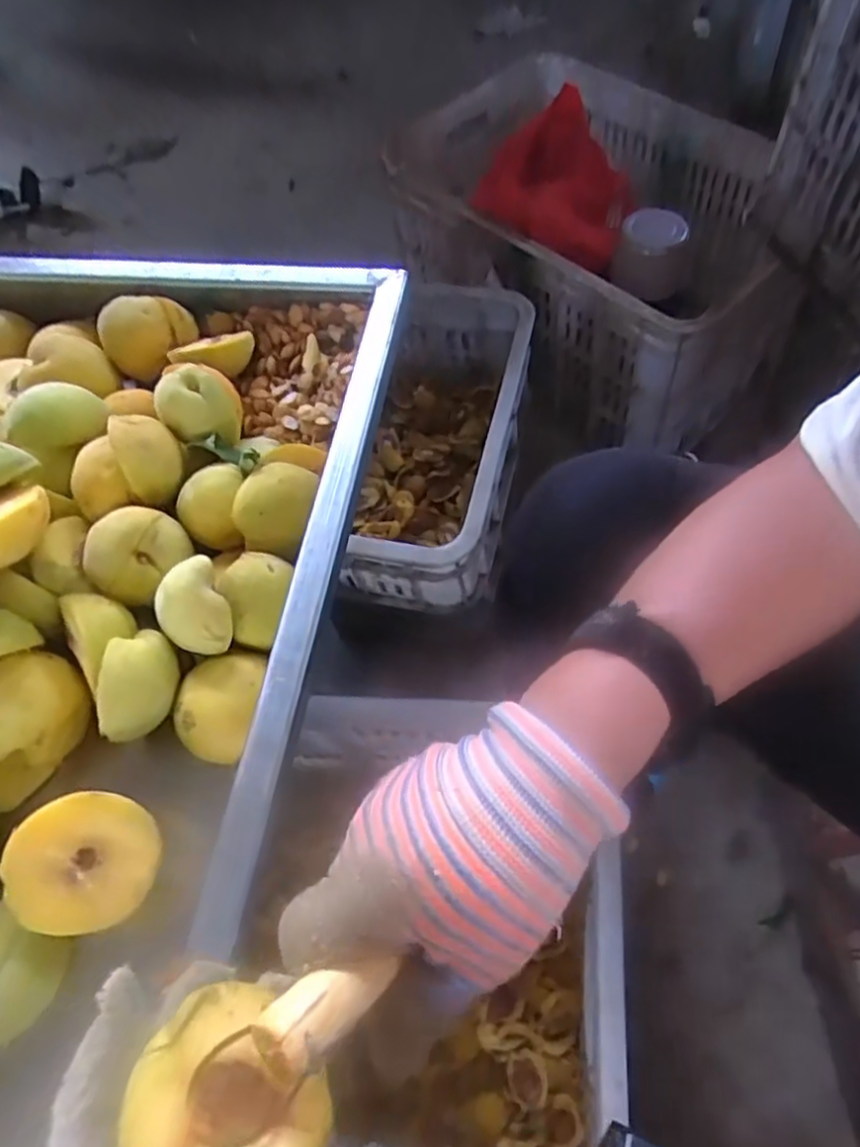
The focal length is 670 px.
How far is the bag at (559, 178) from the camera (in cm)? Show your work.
Edge pixels: (574, 84), (498, 224)
Physical size: about 19.0 cm
Size in pixels = sqrt((574 - 498)^2 + (224 - 84)^2) = 159 px
Depth = focal length * physical size / size in pixels = 670 * 19.0 / 159 = 80.1 cm
